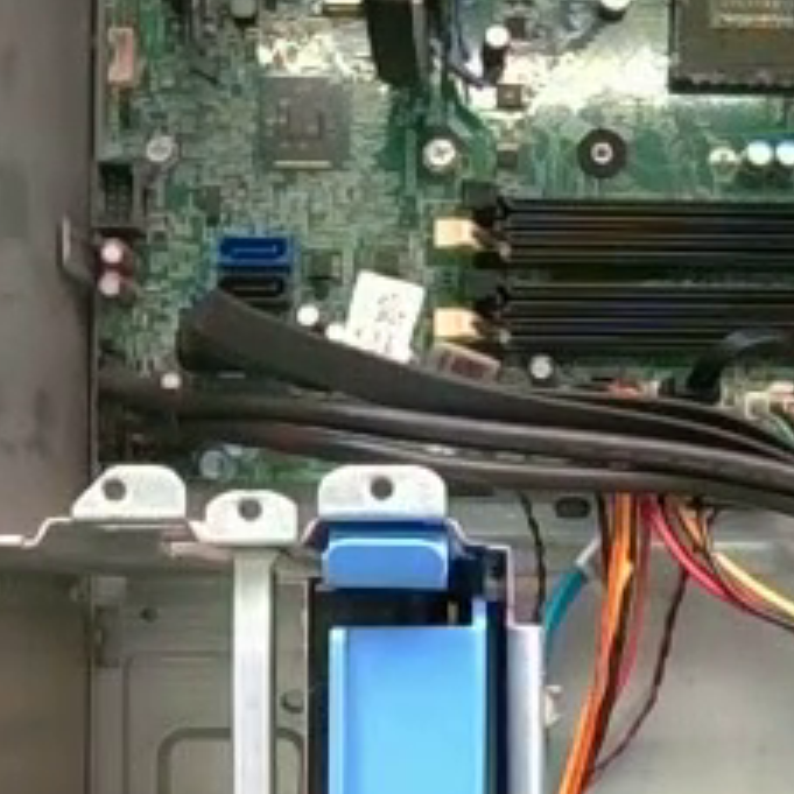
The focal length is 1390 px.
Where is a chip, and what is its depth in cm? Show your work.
Location: (299, 110)
Edges: (304, 78), (304, 169)
Size in the image = 169 − 78 = 91 px
True size ≈ 2.2 cm
Depth = focal length × true size / size in the image = 1390 × 2.2 / 91 = 33.6 cm
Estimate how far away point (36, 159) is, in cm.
29.0
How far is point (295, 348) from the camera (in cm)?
26.2
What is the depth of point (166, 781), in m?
0.339
